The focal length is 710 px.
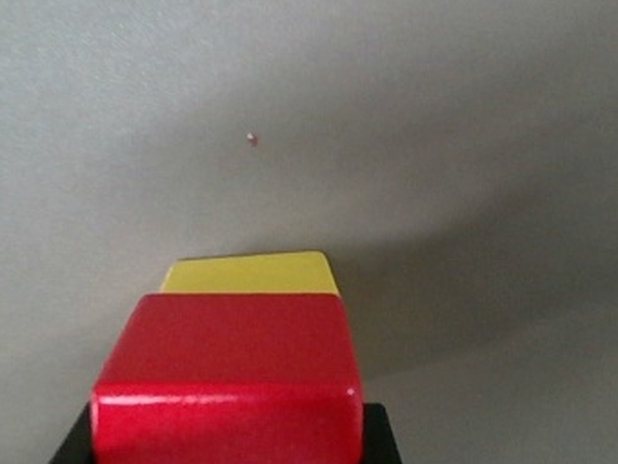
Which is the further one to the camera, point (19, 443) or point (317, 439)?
point (19, 443)

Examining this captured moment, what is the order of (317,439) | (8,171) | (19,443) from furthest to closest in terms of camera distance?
(19,443) > (8,171) > (317,439)

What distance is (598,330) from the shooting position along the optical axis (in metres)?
0.243

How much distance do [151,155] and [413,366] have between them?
0.111 metres

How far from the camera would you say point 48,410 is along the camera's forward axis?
236 millimetres

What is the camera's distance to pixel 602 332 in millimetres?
244

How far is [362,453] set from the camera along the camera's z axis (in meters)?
0.137

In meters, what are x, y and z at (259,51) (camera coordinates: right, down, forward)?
(-0.015, -0.056, 0.213)

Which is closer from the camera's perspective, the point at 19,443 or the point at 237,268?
the point at 237,268

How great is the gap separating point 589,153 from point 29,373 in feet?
0.643

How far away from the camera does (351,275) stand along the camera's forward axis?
9.14 inches

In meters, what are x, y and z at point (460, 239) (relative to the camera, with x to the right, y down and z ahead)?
(0.049, 0.002, 0.232)

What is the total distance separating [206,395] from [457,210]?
0.406 feet

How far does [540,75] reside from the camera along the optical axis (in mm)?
221

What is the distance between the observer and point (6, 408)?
235 millimetres

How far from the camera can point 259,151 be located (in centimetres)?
22.0

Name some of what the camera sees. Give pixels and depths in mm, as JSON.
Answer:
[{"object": "red block", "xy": [228, 448], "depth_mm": 134}, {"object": "yellow block", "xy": [249, 272], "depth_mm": 212}]

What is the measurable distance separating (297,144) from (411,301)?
64 millimetres
